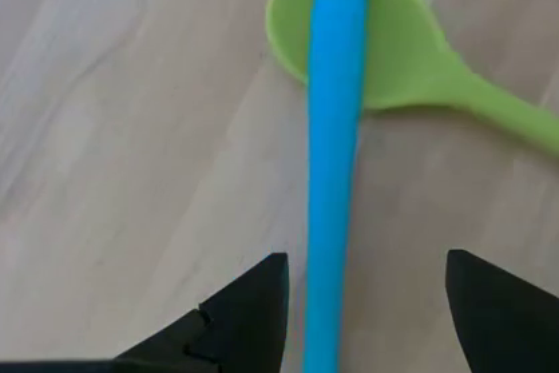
Would tapping the green spoon @ [417, 72] from the left move it closer to the middle of the image?
Answer: no
After a left-right mirror of this image, would the green spoon @ [417, 72] sit in the left or right half?
Answer: left
